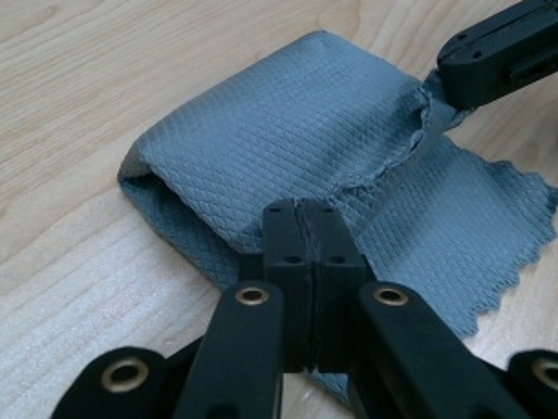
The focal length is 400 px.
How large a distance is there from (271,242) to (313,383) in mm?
49

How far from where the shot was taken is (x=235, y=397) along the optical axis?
0.050m

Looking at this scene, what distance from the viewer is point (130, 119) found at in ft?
0.534

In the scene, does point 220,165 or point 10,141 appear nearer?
point 220,165

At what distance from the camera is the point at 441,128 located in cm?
14.1

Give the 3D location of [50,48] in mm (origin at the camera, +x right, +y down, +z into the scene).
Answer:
(-108, -76, 180)

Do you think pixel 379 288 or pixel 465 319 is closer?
pixel 379 288

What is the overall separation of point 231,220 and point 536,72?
12.0cm

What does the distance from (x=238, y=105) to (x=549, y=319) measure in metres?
0.129

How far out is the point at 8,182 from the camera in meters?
0.137

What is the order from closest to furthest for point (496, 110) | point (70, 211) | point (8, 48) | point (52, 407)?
point (52, 407), point (70, 211), point (8, 48), point (496, 110)

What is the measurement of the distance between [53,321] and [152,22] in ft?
0.519

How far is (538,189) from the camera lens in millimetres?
166

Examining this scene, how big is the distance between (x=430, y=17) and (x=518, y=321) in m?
0.192

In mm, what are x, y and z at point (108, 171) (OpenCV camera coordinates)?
(-64, -14, 146)

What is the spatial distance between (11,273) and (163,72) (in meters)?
0.109

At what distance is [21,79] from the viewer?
166 millimetres

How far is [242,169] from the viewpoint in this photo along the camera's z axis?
10.9 centimetres

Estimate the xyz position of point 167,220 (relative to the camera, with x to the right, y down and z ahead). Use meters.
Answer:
(-0.036, 0.004, 0.126)

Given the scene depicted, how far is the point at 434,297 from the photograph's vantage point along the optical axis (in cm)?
12.3

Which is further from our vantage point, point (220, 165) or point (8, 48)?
point (8, 48)

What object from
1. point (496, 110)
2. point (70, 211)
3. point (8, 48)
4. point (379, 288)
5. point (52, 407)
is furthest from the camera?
point (496, 110)

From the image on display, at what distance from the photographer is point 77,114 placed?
160 mm
